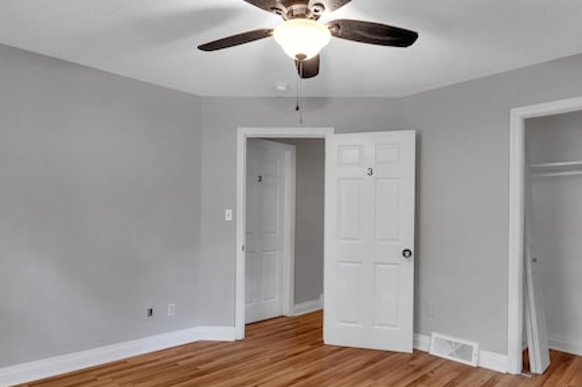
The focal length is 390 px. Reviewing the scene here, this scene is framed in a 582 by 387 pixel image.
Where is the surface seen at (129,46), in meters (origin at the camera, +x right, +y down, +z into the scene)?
(-1.18, -1.07, 2.87)

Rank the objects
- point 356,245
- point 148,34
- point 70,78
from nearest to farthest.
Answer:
1. point 148,34
2. point 70,78
3. point 356,245

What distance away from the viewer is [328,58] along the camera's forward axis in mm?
2993

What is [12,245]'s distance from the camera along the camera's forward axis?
9.20 feet

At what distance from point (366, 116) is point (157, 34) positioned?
2.14 metres

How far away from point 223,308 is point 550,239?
3.36 metres

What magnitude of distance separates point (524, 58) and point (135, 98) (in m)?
3.26

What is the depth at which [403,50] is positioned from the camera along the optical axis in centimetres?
288

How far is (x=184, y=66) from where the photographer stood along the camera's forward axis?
3.23 m

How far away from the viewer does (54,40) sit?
278cm

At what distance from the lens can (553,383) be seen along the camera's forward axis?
9.67 feet

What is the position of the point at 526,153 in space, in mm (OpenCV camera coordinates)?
(1973, -324, 3299)

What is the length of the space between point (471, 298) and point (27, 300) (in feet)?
11.9

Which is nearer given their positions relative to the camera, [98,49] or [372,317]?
[98,49]

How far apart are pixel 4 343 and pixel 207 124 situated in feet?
8.33

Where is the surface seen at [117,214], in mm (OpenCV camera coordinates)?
(-1536, 191, 3382)

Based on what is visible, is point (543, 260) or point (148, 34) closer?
point (148, 34)

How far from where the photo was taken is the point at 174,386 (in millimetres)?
2797

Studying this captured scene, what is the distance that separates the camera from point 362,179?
3.78 m

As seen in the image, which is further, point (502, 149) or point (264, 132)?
point (264, 132)

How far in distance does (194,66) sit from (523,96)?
2.70m

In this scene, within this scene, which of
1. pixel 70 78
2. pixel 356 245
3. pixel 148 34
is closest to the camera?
pixel 148 34

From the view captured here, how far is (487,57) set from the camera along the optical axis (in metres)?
3.04
